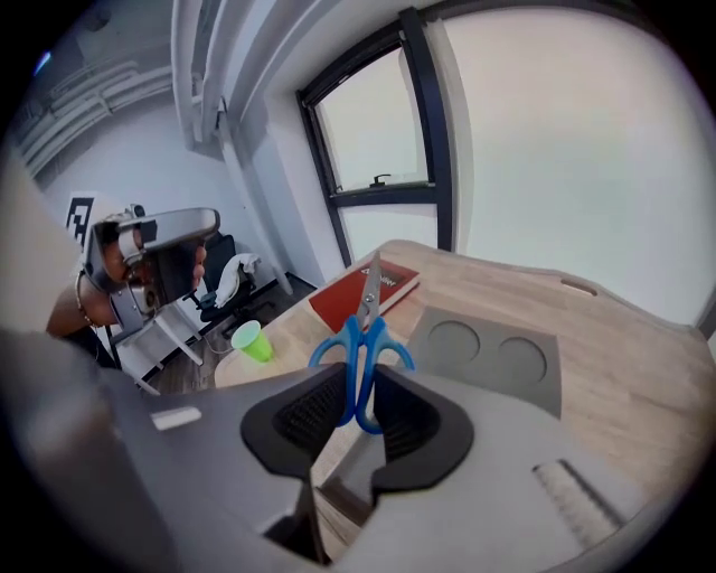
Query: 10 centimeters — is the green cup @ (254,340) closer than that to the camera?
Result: No.
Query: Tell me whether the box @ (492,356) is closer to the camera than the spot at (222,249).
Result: Yes.
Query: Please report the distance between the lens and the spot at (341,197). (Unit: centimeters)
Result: 117.4 centimeters.
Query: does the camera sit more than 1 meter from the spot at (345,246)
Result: Yes.
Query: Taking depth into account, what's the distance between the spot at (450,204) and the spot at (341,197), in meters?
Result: 0.795 meters.
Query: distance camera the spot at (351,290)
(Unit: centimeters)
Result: 42.7 centimeters.
